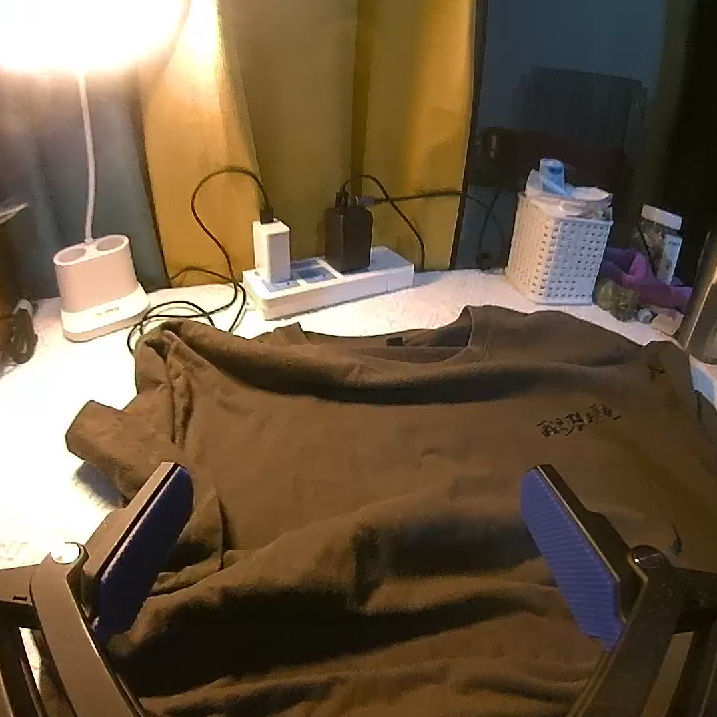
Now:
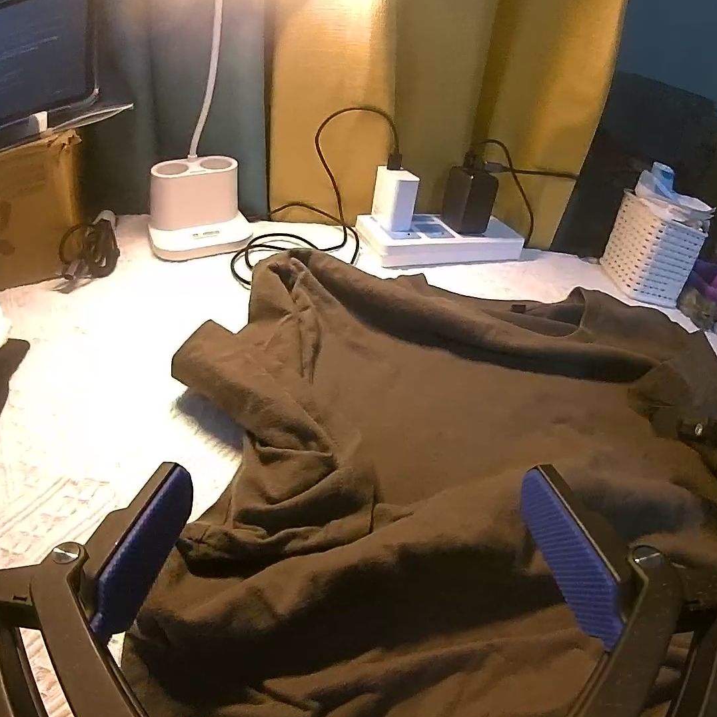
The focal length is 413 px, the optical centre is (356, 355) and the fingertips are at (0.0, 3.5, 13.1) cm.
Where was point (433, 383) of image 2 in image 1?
[297, 430]
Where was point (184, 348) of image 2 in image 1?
[72, 426]
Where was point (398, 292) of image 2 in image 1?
[258, 349]
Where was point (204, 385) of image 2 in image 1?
[89, 457]
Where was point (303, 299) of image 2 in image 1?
[176, 368]
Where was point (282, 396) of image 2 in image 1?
[145, 461]
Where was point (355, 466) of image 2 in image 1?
[204, 519]
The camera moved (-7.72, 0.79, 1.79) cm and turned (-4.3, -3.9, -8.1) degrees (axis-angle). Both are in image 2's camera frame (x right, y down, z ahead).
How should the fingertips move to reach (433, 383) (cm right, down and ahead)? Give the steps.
In image 1: (297, 430)
Lens distortion: small
With the camera's turn undone = (297, 430) rotated by (4.3, 3.9, 8.1) degrees = (318, 391)
Parallax in x = 318 - 433 = -115 px
Pixels from centre = 318 - 356 = -38 px
Depth = (focal length × move right - pixels from centre × move ahead) / parallax = (413 × (-7.72) - (-38) × 1.79) / (-115) = (-3188.36 - (-68.02)) / (-115) = -3120.34 / (-115) = 27.1 cm
Right of the camera = (x - centre x) × depth / focal length = (433 - 356) × 27.1 / 413 = 5.1 cm
Down from the camera = (y - centre y) × depth / focal length = (383 - 355) × 27.1 / 413 = 1.8 cm
From the fingertips = (right, down, depth) - fingertips = (5.1, 1.8, 27.1) - (0.0, 3.5, 13.1) = (5.1, -1.7, 14.0) cm
Between the fingers? no
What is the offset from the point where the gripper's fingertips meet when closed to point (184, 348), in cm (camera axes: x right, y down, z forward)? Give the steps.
In image 1: (72, 426)
Lens distortion: too large to triangulate
Estimated depth ≈ 21.3 cm
Right of the camera ≈ -9.5 cm
Down from the camera ≈ -0.4 cm
From the fingertips = (right, down, depth) - fingertips = (-9.5, -0.4, 21.3) - (0.0, 3.5, 13.1) = (-9.5, -3.9, 8.2) cm
Between the fingers? no
